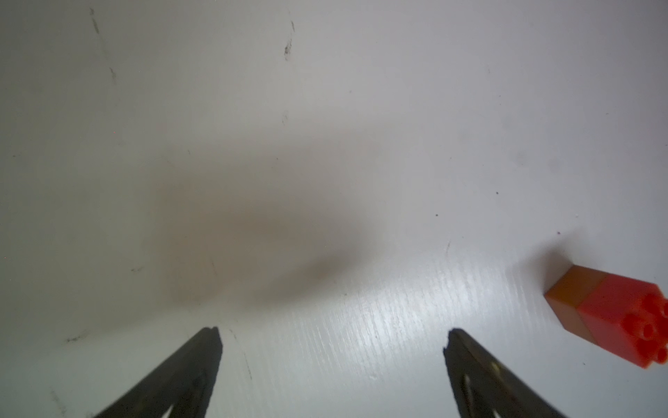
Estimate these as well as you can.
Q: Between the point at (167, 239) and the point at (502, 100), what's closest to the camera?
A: The point at (167, 239).
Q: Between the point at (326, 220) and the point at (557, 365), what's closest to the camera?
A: The point at (326, 220).
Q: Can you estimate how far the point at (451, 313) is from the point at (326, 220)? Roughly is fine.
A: 0.10 meters.
